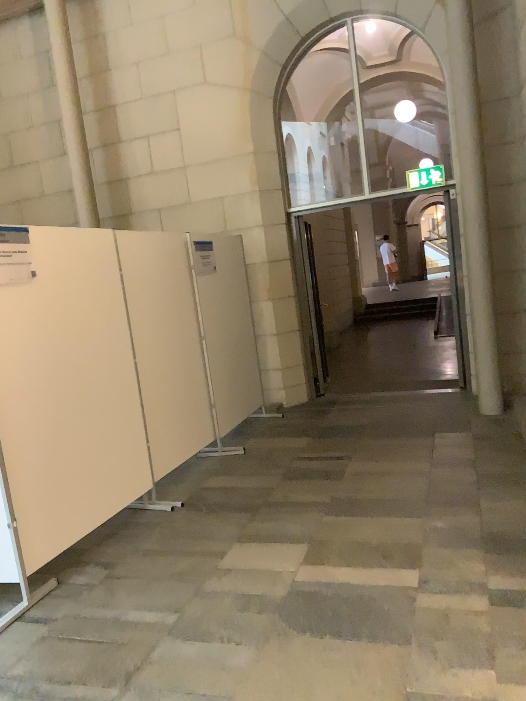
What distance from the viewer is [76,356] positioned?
344 centimetres

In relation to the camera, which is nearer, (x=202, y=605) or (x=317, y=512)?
(x=202, y=605)

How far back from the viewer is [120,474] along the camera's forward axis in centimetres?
378

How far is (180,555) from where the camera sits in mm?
3275

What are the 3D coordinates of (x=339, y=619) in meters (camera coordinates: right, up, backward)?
(0.33, -1.16, -2.51)

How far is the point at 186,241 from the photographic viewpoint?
476 centimetres

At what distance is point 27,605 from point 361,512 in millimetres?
1912

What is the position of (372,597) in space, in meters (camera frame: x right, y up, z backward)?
(0.49, -1.12, -2.64)

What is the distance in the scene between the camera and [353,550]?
3088 mm

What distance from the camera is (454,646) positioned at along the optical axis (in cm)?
224

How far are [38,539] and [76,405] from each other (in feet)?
2.49

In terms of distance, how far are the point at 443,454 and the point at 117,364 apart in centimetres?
246

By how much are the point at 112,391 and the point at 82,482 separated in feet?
1.99

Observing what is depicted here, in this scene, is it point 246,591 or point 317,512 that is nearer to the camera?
point 246,591

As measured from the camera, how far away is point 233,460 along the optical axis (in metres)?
4.86

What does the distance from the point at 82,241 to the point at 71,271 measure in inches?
9.1

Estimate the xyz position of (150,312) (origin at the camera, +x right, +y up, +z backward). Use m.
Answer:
(-0.82, 0.26, -4.24)

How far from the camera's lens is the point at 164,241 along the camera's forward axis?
449 cm

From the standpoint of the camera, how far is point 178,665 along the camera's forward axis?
7.65 feet

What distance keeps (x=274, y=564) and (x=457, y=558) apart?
0.92 m
